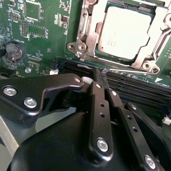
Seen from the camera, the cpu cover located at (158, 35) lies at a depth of 13cm.
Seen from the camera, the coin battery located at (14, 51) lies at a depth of 16cm.
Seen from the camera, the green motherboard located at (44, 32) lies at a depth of 15cm.
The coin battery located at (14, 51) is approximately 2cm in width.
